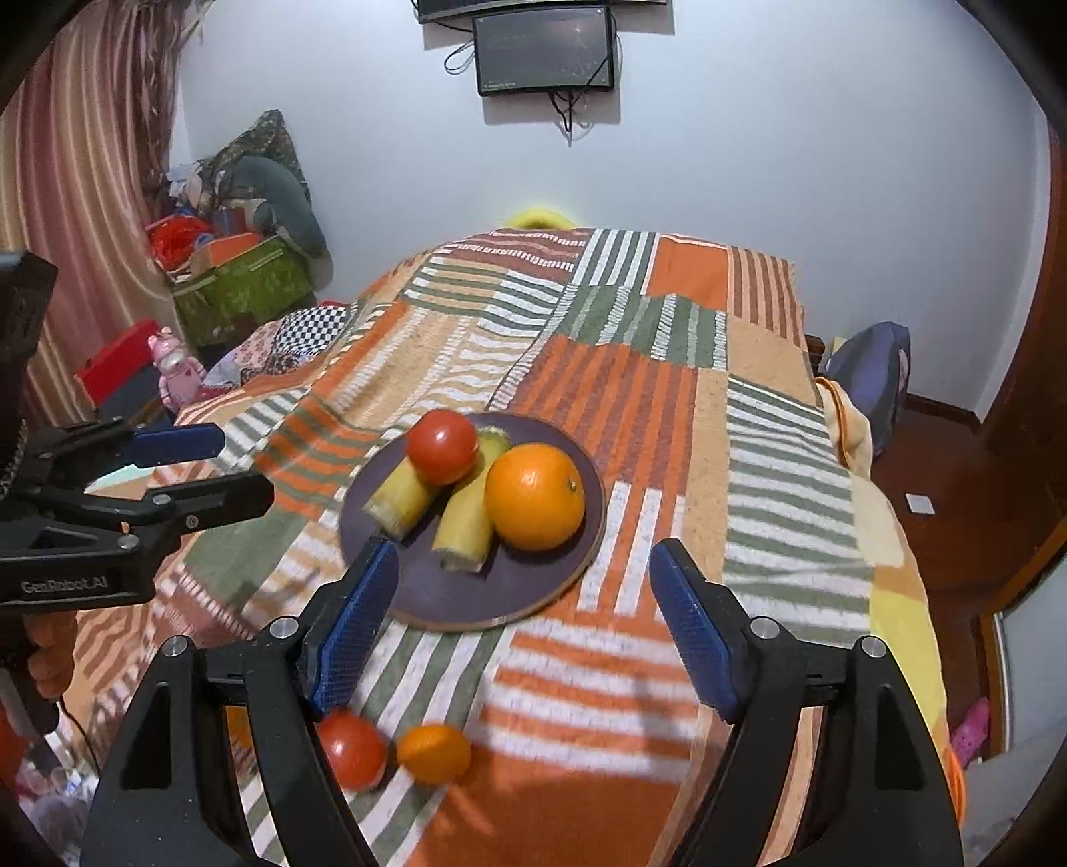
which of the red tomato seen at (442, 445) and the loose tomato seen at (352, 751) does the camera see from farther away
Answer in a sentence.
For the red tomato seen at (442, 445) versus the loose tomato seen at (352, 751), the deeper object is the red tomato.
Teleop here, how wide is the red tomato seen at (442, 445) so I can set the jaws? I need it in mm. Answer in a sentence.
The red tomato seen at (442, 445) has a width of 48 millimetres.
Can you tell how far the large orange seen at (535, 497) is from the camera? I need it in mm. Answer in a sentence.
The large orange seen at (535, 497) sits 241 millimetres from the camera.
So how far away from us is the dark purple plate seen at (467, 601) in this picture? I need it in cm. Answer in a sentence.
Seen from the camera, the dark purple plate seen at (467, 601) lies at a depth of 24.3 centimetres.
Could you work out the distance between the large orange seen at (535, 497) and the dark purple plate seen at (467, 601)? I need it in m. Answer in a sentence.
The distance of the large orange seen at (535, 497) from the dark purple plate seen at (467, 601) is about 0.079 metres.
